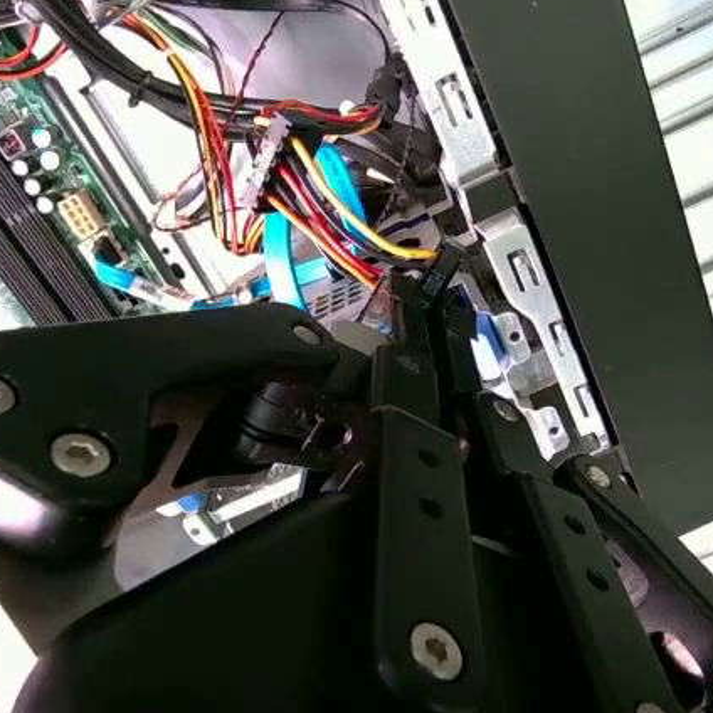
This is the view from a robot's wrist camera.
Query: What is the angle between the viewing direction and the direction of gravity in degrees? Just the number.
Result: 24
